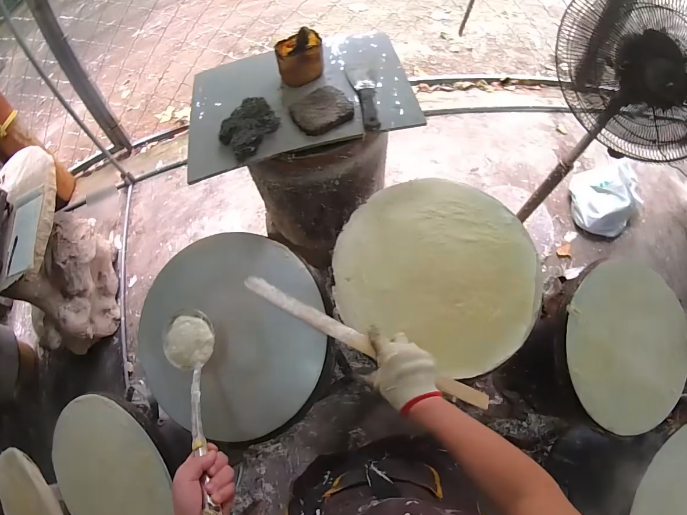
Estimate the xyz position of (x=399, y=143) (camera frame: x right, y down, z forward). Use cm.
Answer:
(26.9, -58.3, 173.8)

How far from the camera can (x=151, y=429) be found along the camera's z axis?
0.572 meters

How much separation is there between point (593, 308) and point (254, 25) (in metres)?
3.183

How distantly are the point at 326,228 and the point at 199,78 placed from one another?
522 mm

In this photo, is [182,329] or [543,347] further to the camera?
[543,347]

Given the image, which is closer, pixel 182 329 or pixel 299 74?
pixel 182 329

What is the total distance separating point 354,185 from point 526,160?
1.322 m

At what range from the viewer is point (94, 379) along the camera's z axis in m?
1.256

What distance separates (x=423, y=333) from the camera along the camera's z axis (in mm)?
600

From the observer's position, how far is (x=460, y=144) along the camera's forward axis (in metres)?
1.738

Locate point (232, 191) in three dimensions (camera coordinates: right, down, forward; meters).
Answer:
(-0.554, -0.328, 1.695)

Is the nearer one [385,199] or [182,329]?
[182,329]

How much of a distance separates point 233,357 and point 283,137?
0.413m

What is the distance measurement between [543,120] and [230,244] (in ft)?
6.554

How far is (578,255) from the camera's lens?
1503 millimetres

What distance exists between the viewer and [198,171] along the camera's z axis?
639mm

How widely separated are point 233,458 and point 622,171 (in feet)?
6.853

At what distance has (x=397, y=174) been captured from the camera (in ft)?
5.620

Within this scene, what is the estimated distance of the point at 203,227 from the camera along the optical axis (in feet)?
5.351

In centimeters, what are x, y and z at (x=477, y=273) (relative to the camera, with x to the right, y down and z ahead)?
(24.5, 2.7, 62.5)

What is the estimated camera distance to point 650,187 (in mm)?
1627
